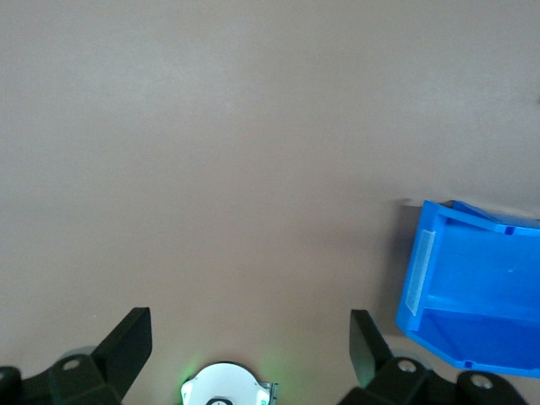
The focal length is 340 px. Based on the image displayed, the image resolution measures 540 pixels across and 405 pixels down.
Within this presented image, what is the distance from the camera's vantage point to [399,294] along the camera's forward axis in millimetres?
645

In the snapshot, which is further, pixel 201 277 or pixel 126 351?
pixel 201 277

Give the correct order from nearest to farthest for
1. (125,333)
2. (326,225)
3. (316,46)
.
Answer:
(125,333) < (316,46) < (326,225)

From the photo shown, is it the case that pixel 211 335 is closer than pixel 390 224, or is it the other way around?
pixel 390 224

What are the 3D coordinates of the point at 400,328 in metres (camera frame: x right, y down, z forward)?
(0.243, 0.234, 0.622)

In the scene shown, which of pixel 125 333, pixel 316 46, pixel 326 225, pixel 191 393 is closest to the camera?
pixel 125 333

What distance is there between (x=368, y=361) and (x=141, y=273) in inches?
24.61

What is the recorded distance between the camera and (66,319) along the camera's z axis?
2.298ft

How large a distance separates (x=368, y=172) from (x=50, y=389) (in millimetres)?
566

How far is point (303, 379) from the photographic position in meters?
0.70

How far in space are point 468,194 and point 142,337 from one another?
610mm

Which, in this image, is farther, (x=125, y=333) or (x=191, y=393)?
(x=191, y=393)

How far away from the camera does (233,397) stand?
27.31 inches

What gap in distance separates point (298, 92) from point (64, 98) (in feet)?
1.36

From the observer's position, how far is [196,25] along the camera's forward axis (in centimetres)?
55.8

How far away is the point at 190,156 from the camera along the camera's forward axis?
610 millimetres

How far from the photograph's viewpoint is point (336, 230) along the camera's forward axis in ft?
2.05

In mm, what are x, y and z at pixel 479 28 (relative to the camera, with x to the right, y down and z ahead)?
(336, -279, 536)

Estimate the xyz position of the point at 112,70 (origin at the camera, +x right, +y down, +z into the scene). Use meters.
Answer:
(-0.271, -0.228, 0.582)

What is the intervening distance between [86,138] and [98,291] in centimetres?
30.6

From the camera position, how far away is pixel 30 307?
2.297 ft

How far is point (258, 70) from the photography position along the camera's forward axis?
1.872 feet

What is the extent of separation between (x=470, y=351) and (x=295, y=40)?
0.59 meters
